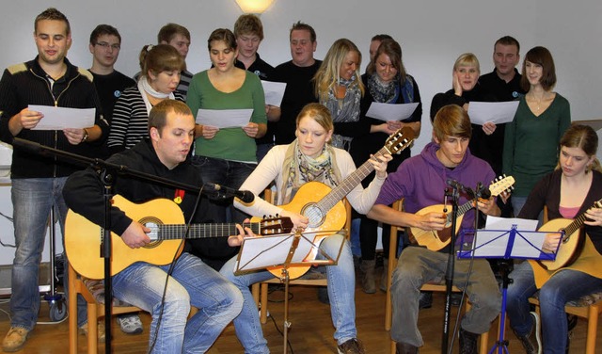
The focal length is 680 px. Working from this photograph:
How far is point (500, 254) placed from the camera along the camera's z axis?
124 inches

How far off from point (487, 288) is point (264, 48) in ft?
9.93

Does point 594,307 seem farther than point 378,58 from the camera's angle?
No

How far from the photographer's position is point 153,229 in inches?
120

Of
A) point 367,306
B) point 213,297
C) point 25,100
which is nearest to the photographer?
point 213,297

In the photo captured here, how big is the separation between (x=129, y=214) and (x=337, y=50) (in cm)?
216

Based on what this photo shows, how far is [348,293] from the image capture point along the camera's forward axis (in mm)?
3451

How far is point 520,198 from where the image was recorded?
14.9ft

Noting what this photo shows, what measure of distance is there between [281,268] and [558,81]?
418 cm

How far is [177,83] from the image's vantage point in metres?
3.87

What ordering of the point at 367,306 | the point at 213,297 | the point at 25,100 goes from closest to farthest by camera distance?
the point at 213,297 < the point at 25,100 < the point at 367,306

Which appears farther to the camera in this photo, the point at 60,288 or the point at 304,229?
the point at 60,288

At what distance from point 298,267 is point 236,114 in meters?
1.05

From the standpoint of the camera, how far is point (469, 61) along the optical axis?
15.8ft

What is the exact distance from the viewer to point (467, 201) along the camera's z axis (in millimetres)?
3625

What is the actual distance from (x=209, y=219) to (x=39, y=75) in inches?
50.5

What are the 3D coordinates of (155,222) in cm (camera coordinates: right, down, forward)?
(-66, 21, 307)

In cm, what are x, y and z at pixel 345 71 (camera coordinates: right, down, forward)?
(31, -73, 465)

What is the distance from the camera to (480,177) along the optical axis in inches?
147

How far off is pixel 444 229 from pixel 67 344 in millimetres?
2169

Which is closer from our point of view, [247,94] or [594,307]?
[594,307]

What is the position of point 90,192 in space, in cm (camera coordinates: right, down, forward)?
(-90, 7, 290)

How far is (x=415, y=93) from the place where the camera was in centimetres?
491
